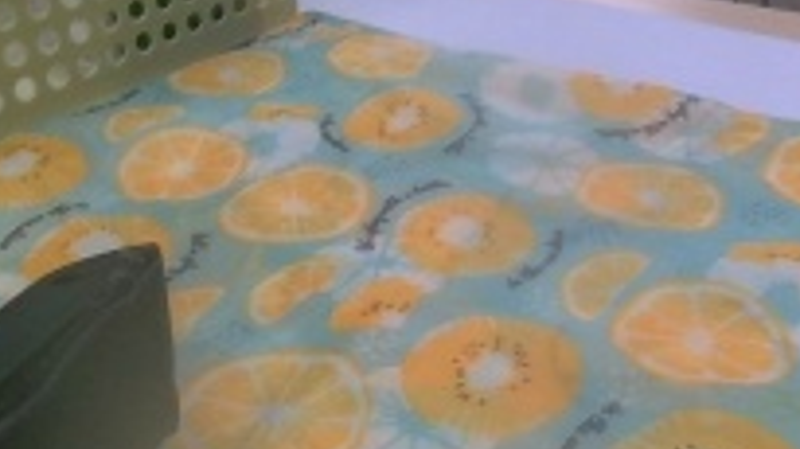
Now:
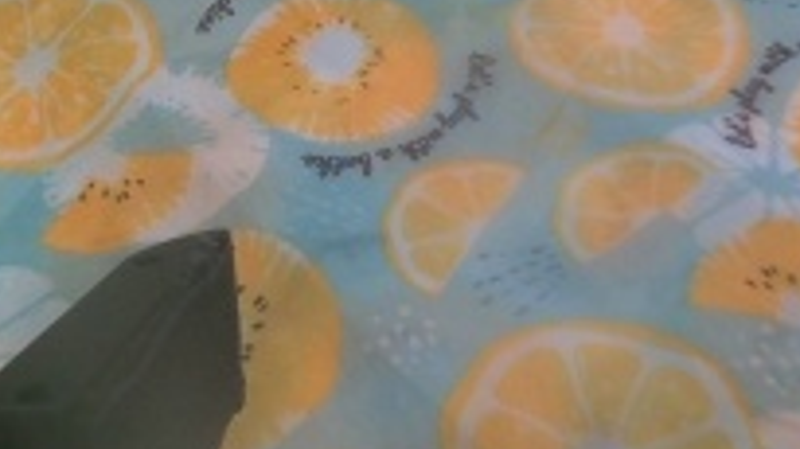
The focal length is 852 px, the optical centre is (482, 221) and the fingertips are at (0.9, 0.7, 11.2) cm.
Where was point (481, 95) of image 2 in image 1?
[199, 254]
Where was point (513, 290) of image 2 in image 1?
[218, 344]
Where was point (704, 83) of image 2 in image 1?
[344, 224]
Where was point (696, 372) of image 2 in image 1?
[330, 362]
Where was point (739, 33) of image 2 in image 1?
[368, 195]
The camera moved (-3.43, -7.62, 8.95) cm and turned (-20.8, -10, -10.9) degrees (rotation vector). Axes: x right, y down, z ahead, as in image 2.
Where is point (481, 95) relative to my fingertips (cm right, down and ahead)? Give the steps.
In image 1: (199, 254)
Lens distortion: small
Corrected for the turn = (199, 254) rotated by (20.8, 10, 10.9) degrees = (374, -102)
Disparity in y = -102 - 95 = -197 px
Pixels from centre = -102 - 221 = -323 px
Depth = (focal length · move down - pixels from centre · move ahead) / disparity = (852 · (-7.62) - (-323) · 8.95) / (-197) = (-6492.24 - (-2890.85)) / (-197) = -3601.39 / (-197) = 18.3 cm
Right of the camera = (x - centre x) · depth / focal length = (481 - 482) · 18.3 / 852 = 0.0 cm
Down from the camera = (y - centre y) · depth / focal length = (95 - 221) · 18.3 / 852 = -2.7 cm
From the fingertips = (right, down, depth) - fingertips = (0.0, -2.7, 18.3) - (0.9, 0.7, 11.2) = (-0.9, -3.4, 7.1) cm
Between the fingers? no
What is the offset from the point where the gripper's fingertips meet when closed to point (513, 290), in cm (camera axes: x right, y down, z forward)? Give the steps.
In image 1: (218, 344)
Lens distortion: small
Corrected for the turn = (218, 344) rotated by (20.8, 10, 10.9) degrees = (382, -5)
Disparity in y = -5 - 290 = -295 px
Pixels from centre = -5 - 221 = -226 px
Depth = (focal length · move down - pixels from centre · move ahead) / disparity = (852 · (-7.62) - (-226) · 8.95) / (-295) = (-6492.24 - (-2022.7)) / (-295) = -4469.54 / (-295) = 15.2 cm
Right of the camera = (x - centre x) · depth / focal length = (513 - 482) · 15.2 / 852 = 0.6 cm
Down from the camera = (y - centre y) · depth / focal length = (290 - 221) · 15.2 / 852 = 1.2 cm
From the fingertips = (right, down, depth) - fingertips = (0.6, 1.2, 15.2) - (0.9, 0.7, 11.2) = (-0.3, 0.5, 4.0) cm
Between the fingers? no
